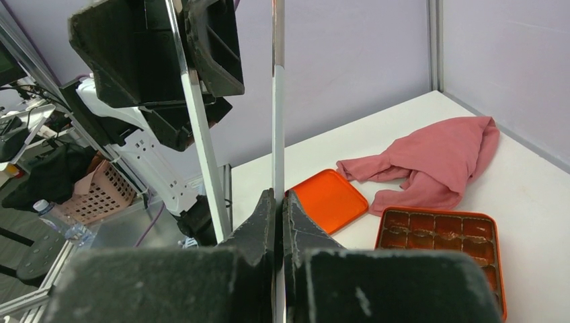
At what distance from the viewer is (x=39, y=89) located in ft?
2.38

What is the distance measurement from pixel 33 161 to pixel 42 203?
6.35 inches

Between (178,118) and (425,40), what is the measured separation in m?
0.81

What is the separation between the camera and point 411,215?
546mm

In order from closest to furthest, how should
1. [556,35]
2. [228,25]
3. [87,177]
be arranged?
[228,25] < [556,35] < [87,177]

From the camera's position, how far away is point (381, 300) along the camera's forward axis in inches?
1.21

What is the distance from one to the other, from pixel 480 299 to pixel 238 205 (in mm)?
797

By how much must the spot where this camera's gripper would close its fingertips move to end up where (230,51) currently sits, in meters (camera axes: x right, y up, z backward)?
(-0.033, 0.089, -0.040)

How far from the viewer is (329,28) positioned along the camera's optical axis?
0.79 meters

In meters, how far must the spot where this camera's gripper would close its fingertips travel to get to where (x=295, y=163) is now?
0.71

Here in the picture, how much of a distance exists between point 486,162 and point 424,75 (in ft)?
1.31

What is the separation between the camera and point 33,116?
732mm

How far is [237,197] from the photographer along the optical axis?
83.6 centimetres

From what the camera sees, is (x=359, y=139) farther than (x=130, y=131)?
Yes

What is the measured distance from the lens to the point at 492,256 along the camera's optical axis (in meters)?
0.45

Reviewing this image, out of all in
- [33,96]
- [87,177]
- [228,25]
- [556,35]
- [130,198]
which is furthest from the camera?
[130,198]

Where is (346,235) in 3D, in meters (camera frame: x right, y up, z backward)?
(0.133, -0.155, -0.615)

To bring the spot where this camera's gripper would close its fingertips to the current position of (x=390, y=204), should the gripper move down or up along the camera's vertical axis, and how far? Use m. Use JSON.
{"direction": "down", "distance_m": 0.071}

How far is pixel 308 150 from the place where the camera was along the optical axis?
890mm

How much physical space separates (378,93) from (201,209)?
25.50 inches

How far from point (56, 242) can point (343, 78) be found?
4.547 feet

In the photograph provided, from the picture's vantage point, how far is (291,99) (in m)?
0.89

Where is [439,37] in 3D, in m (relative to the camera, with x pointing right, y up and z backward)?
(0.444, 0.355, -0.819)

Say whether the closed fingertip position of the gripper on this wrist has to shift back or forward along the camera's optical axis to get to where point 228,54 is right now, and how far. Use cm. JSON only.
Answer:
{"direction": "forward", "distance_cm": 4.0}

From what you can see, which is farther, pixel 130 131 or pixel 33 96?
pixel 33 96

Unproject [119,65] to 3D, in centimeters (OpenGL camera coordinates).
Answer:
(-8.5, 5.0, -14.9)
